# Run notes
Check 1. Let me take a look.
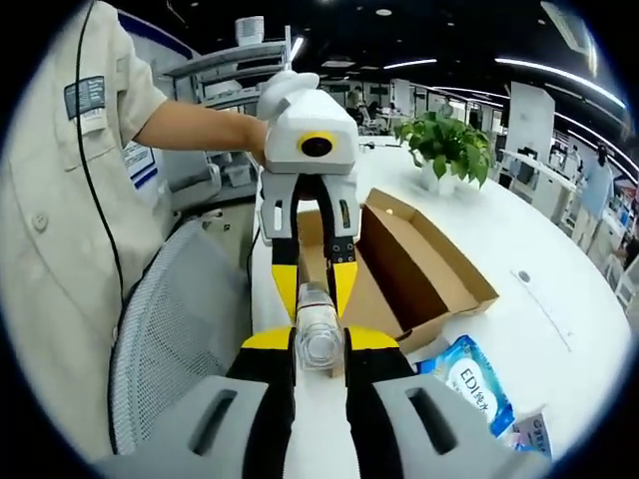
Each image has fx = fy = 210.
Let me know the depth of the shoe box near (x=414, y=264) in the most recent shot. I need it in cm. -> Roughly 28.5 centimeters.
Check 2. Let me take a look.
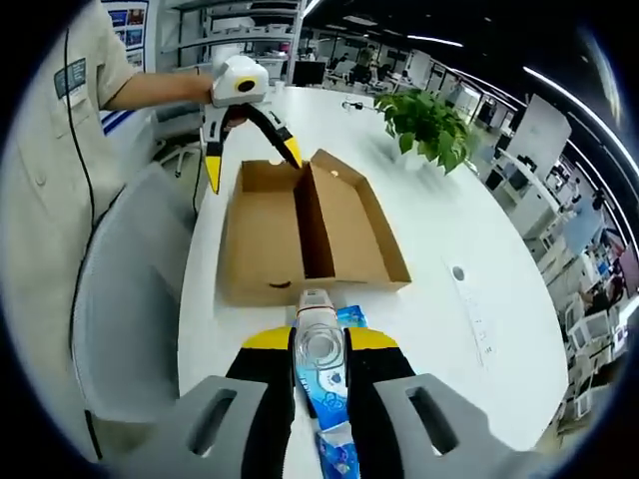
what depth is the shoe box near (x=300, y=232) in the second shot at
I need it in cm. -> Roughly 43.5 centimeters.
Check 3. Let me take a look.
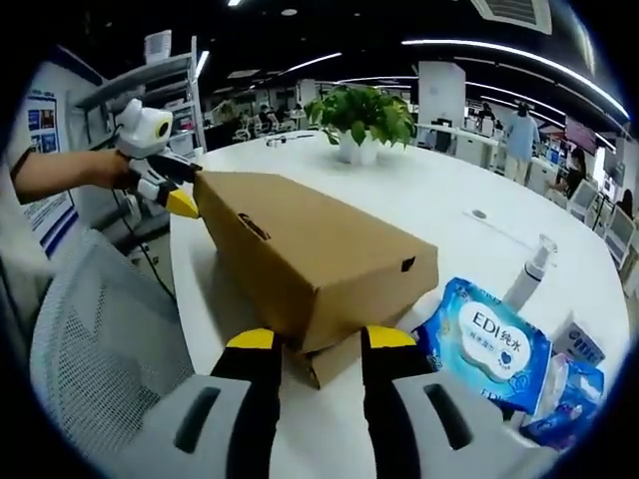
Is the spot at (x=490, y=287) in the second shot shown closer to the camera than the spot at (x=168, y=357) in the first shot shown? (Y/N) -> N.
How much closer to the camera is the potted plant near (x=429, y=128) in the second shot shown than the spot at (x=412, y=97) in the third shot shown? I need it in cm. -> 394.4 centimeters.
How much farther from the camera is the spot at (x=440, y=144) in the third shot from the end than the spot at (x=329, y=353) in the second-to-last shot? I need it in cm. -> 43.8 centimeters.
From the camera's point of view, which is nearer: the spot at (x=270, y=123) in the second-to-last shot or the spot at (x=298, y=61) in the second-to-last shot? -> The spot at (x=270, y=123) in the second-to-last shot.
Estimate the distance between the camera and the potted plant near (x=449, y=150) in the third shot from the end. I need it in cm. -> Roughly 53.6 centimeters.
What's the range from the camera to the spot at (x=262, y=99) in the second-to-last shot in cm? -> Roughly 25.1 centimeters.
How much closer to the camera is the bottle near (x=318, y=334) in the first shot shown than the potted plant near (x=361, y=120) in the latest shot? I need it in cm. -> 47.1 centimeters.
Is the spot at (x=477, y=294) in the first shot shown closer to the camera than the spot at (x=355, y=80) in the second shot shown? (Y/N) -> Y.
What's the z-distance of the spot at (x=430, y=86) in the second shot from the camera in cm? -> Roughly 430.9 centimeters.
